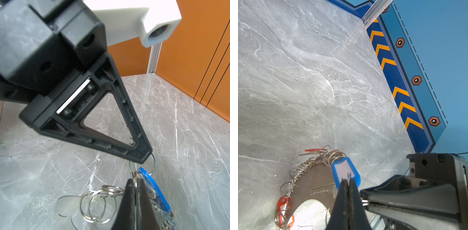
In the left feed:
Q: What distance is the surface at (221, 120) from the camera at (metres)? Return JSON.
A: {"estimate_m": 0.462}
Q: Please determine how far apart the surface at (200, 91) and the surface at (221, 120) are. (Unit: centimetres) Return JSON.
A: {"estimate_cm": 17.3}
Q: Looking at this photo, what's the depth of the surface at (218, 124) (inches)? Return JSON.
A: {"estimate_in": 17.5}
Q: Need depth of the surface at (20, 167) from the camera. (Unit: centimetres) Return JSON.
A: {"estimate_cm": 31.5}
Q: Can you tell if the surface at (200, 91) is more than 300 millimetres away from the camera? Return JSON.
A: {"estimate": true}
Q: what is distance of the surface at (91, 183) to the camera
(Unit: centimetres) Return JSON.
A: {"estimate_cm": 28.7}
